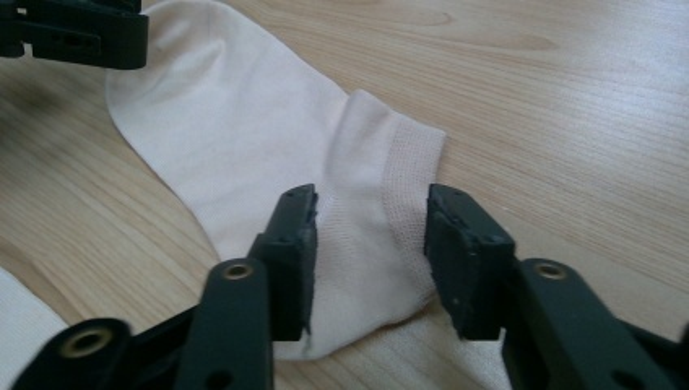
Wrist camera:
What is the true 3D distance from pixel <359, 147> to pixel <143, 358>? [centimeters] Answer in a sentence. The direct distance between pixel <359, 147> and pixel <143, 358> works out to 8.5cm.
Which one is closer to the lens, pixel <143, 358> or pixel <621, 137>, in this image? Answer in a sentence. Comparing how far pixel <143, 358> and pixel <621, 137> are from the camera, the nearer is pixel <143, 358>.
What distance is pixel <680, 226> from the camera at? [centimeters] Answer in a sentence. The scene depth at pixel <680, 226> is 11.2cm.
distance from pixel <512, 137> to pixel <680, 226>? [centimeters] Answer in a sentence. Between pixel <512, 137> and pixel <680, 226>, the distance is 5.8cm.
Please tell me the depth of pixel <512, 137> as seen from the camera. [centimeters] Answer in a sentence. Relative to the camera, pixel <512, 137> sits at a depth of 13.7cm.
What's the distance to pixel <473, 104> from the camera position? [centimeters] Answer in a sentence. In this image, the depth of pixel <473, 104> is roughly 14.7cm.
